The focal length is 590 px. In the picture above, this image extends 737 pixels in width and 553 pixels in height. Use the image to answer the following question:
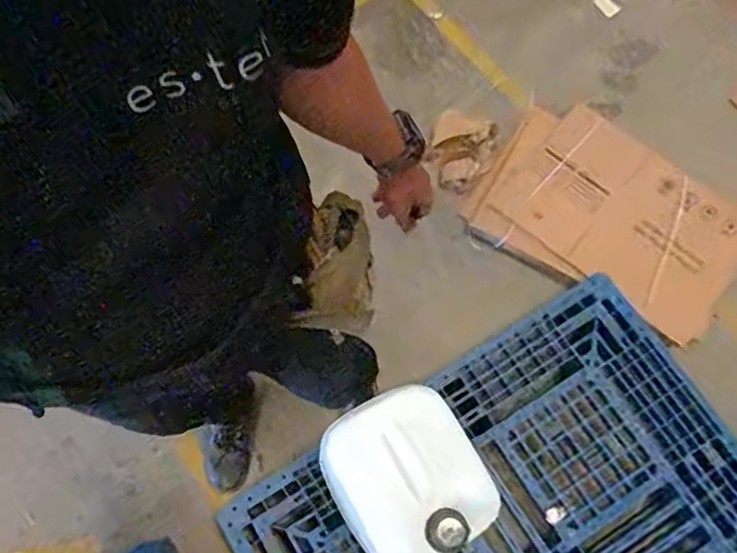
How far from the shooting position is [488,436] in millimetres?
1327

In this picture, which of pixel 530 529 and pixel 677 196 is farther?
pixel 677 196

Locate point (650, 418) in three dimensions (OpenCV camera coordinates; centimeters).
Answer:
(63.3, 32.5, 136.3)

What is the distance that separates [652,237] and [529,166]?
14.21 inches

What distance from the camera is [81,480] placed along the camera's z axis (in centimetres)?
132.8

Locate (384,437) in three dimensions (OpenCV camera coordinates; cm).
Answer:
(2.4, 25.9, 93.7)

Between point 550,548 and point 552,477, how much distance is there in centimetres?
15.0

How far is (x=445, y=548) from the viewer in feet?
2.836

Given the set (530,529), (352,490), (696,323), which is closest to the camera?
(352,490)

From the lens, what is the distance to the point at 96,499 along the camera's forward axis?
1319mm

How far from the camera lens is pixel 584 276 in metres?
1.512

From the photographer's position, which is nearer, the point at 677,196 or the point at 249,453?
the point at 249,453

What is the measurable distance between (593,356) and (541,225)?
36.8 centimetres

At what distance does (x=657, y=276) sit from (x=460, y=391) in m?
0.623

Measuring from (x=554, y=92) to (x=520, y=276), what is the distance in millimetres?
828

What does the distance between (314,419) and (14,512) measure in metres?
0.750

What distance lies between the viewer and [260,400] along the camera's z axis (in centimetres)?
142.0

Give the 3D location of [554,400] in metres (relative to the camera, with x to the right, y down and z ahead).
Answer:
(0.426, 0.289, 1.382)

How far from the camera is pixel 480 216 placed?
5.317ft

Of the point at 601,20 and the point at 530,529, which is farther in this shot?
the point at 601,20

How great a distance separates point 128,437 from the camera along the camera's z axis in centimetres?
136.3

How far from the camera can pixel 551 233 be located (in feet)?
5.212

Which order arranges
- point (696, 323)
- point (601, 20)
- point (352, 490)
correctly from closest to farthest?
1. point (352, 490)
2. point (696, 323)
3. point (601, 20)
